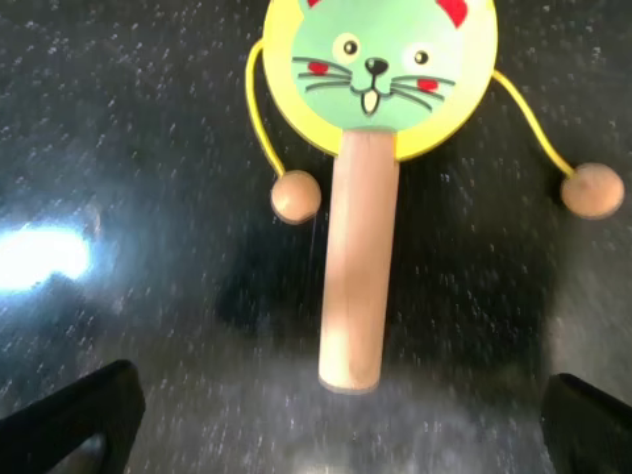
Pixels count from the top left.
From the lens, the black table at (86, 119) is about 5 in away.
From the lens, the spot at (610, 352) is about 4 in away.
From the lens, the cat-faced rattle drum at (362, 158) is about 4 in away.
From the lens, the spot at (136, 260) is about 5 in away.
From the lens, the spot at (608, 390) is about 5 in away.
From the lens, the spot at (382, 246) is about 4 in away.
